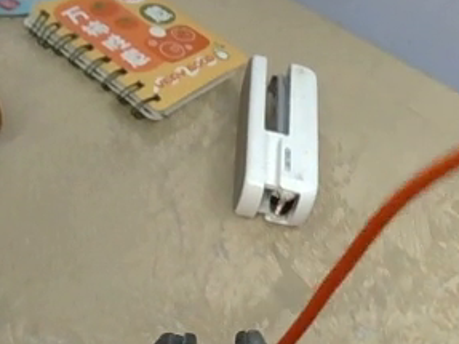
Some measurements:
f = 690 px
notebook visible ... yes
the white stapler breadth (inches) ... 1.5
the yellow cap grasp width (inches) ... no yellow cap in view
